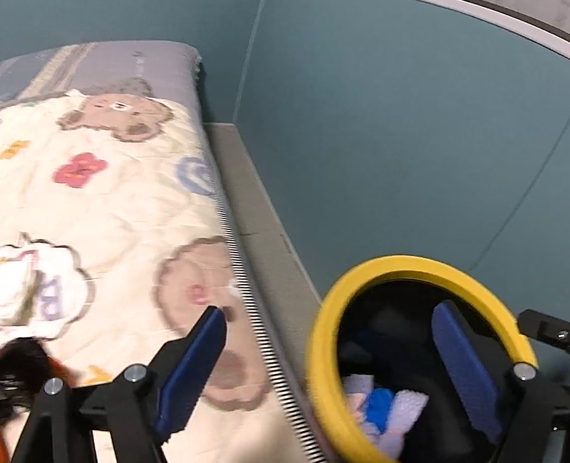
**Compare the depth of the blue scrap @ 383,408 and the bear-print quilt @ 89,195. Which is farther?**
The blue scrap is the farther one.

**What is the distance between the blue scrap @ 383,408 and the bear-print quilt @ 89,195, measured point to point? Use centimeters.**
Best guess: 51.4 centimeters.

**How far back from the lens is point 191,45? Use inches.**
That's 52.2 inches.

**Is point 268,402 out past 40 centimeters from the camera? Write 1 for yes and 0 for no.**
0

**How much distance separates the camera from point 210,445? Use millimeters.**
It's 190 millimeters away.

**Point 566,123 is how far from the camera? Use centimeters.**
27.0 centimeters from the camera.

